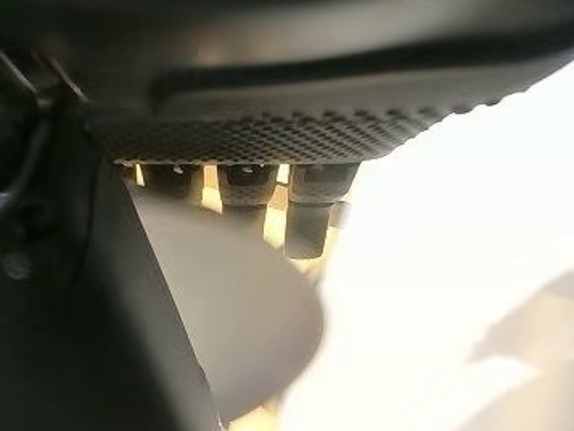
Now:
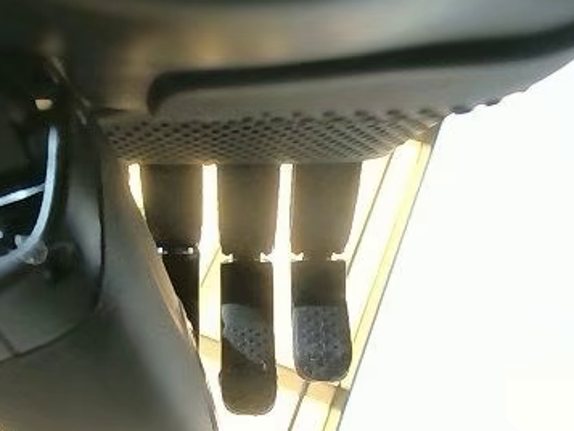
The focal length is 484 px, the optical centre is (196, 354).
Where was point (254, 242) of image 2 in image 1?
moved
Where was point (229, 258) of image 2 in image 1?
moved
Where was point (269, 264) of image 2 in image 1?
moved
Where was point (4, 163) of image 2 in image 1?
on the gripper
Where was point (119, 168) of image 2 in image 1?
on the gripper
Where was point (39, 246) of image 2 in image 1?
moved
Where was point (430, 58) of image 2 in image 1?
on the gripper
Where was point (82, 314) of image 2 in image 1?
on the gripper
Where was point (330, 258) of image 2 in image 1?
moved
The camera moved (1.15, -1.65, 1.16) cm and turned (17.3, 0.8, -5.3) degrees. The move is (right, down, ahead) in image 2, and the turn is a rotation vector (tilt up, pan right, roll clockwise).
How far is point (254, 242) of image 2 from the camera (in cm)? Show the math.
Match in image 1: it moved, so can't triangulate
Depth ≈ 13.8 cm
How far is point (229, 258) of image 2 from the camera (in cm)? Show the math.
Match in image 1: it moved, so can't triangulate
Depth ≈ 14.2 cm
